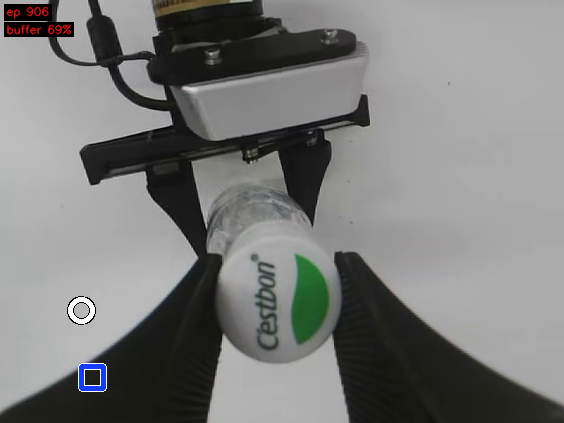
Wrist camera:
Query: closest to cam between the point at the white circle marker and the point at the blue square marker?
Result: the point at the blue square marker
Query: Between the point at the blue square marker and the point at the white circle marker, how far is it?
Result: roughly 28.3cm
